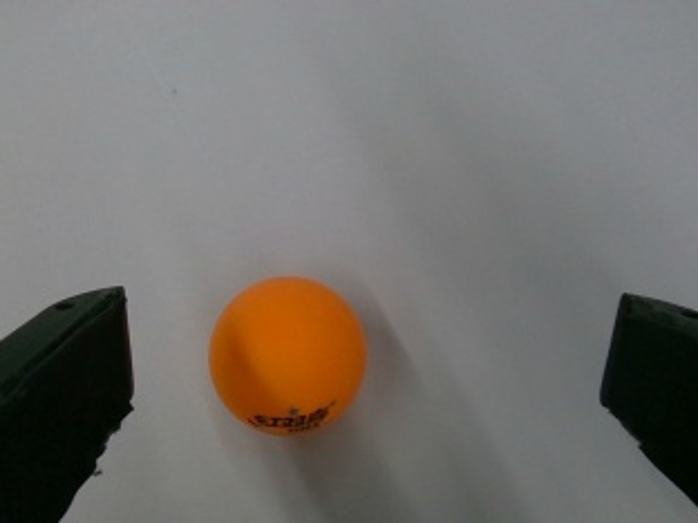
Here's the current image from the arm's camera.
Measured across, the orange ball @ (x=289, y=356) comes to 38 millimeters.
